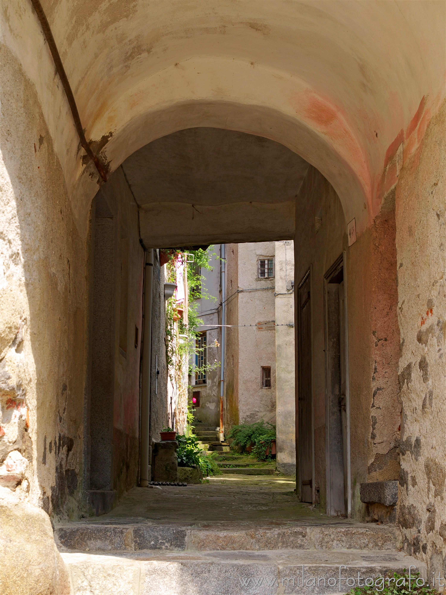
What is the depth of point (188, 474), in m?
9.281
